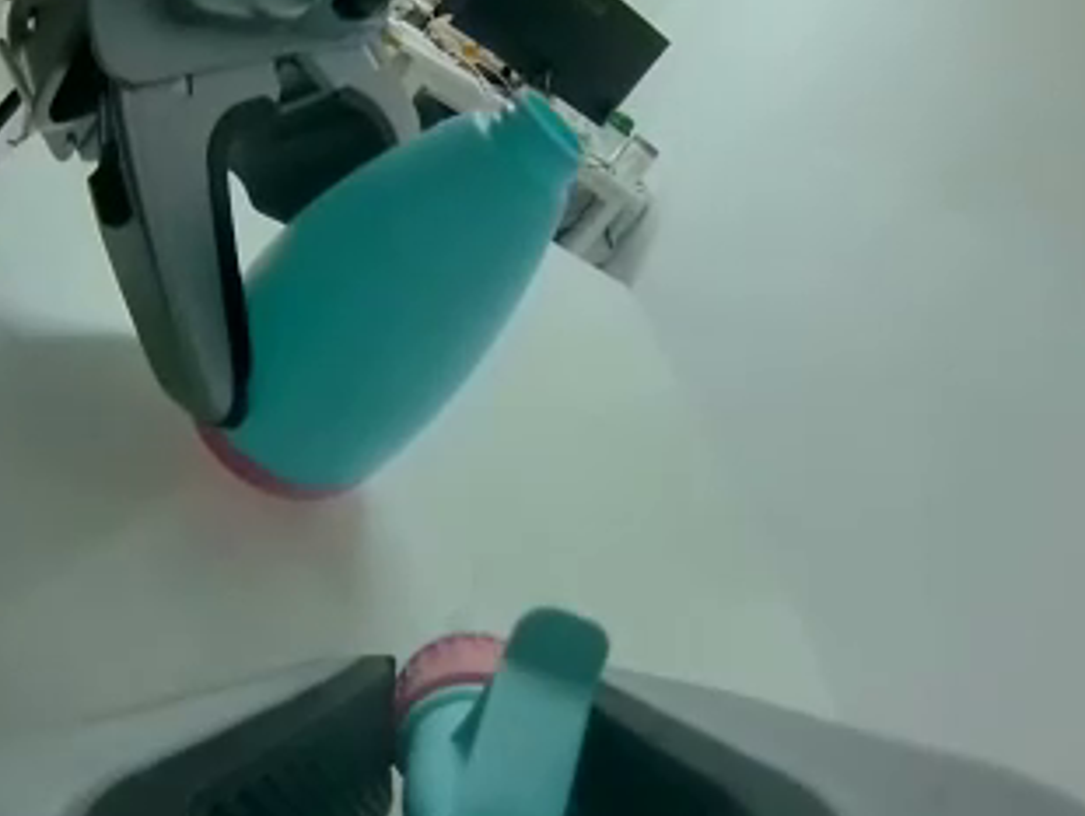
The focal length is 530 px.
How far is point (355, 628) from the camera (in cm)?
17.6
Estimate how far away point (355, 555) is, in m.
0.20
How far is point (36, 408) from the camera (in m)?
0.16
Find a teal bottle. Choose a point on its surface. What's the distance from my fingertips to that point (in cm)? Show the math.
Where the fingertips would meet: at (436, 637), depth ≈ 10.7 cm
Teal bottle: at (383, 295), depth ≈ 13.2 cm
Ahead = object depth − fingertip depth = 13.2 − 10.7 = 2.5 cm
Right of the fingertips ≈ -1.5 cm
Down from the fingertips ≈ -7.7 cm
Straight-line distance = √(ahead² + right² + down²) = √(2.5² + (-1.5)² + (-7.7)²) = 8.2 cm
